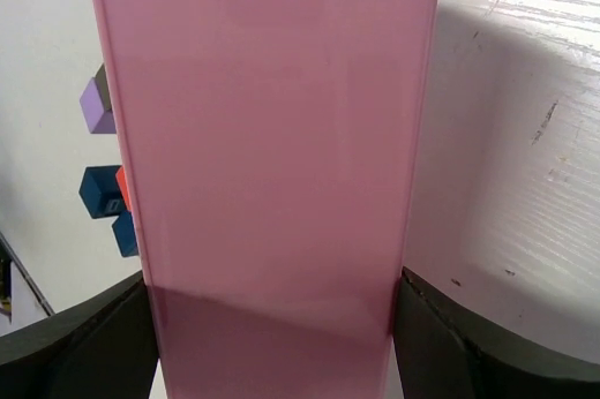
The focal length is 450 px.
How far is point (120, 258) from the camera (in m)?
0.39
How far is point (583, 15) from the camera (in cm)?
14.4
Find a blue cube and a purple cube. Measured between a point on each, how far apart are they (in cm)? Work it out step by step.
Blue cube: pixel (100, 195), depth ≈ 33.5 cm
Purple cube: pixel (100, 121), depth ≈ 32.1 cm
Difference across the image ≈ 5.2 cm
Depth difference = 33.5 − 32.1 = 1.4 cm
Total distance = √(difference across the image² + depth difference²) = √(5.2² + 1.4²) = 5.4 cm
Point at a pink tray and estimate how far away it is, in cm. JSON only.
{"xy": [265, 62], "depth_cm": 9.9}
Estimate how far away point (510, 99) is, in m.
0.16
